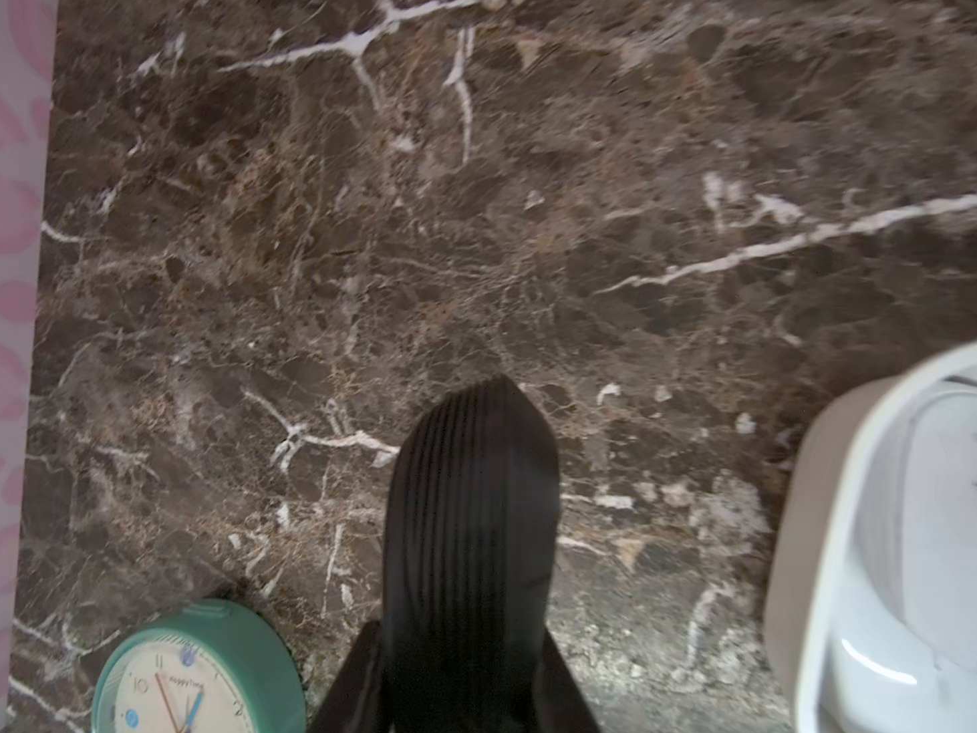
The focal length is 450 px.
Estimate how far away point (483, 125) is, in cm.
24.4
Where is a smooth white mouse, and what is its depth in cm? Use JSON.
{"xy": [973, 515], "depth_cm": 14.5}
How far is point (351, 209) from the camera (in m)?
0.27
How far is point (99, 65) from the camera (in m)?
0.32
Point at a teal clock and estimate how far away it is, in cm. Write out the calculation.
Location: (198, 696)
Endpoints: (95, 694), (303, 694)
Span in the image = 303 - 95 = 208 px
Real span ~ 12.1 cm
Distance from the camera = focal length * real span / span in the image = 450 * 12.1 / 208 = 26.2 cm
